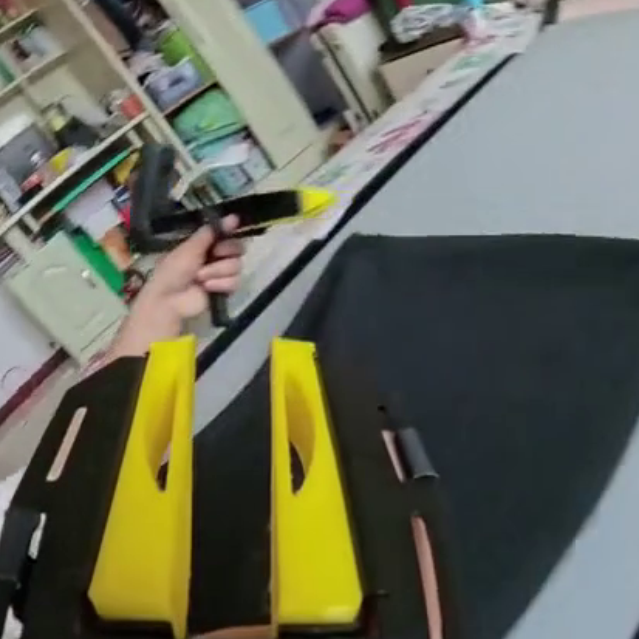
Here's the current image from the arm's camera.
Distance, the surface at [101, 84] to the surface at [186, 104]? (Unit: meters) Just the number.
=> 0.74
How far away from the viewer does the surface at [58, 287] sit? (Unit: meters) Just the number.
=> 2.82
What distance separates the surface at [101, 84] from the camera? (Unit: meters) Just the number.
=> 3.05
